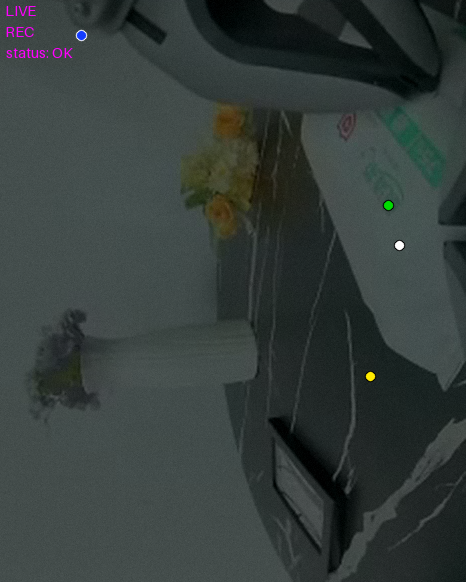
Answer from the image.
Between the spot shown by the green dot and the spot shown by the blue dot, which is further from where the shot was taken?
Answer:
the spot shown by the blue dot
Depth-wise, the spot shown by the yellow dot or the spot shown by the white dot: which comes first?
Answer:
the spot shown by the white dot
